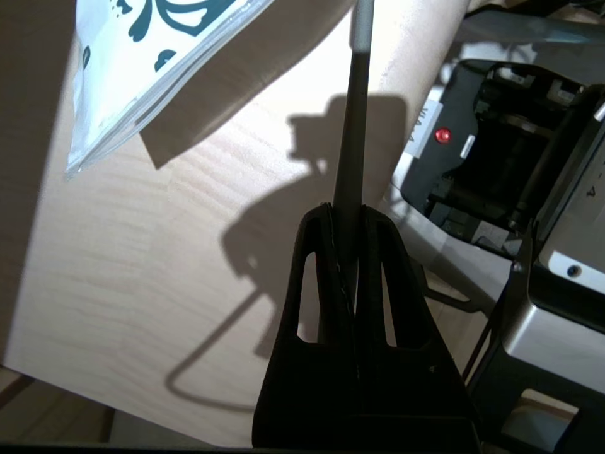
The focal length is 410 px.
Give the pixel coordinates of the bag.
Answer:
(138, 69)

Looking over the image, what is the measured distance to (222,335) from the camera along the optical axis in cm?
28.0

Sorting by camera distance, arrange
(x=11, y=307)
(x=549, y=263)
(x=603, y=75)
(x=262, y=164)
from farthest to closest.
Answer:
1. (x=603, y=75)
2. (x=549, y=263)
3. (x=11, y=307)
4. (x=262, y=164)

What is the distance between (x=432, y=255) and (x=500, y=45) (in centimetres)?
38.0

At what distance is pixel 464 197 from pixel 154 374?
27.11 inches

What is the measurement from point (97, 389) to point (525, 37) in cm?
77.2

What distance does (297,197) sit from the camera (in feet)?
0.835

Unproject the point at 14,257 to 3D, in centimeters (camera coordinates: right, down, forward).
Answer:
(-19.3, 2.0, 27.5)

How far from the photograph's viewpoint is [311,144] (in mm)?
246

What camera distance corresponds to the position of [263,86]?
24.0 cm

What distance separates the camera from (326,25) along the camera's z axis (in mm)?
231

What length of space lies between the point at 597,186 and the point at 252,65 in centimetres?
28.2

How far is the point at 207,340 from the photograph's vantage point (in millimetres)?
281

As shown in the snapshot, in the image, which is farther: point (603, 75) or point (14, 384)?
point (603, 75)

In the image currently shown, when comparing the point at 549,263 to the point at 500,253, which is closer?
the point at 549,263

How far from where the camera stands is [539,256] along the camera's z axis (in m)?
0.363

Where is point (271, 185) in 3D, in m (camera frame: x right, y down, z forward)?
(-0.019, -0.026, 0.253)

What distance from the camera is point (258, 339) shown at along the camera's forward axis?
28.0 centimetres
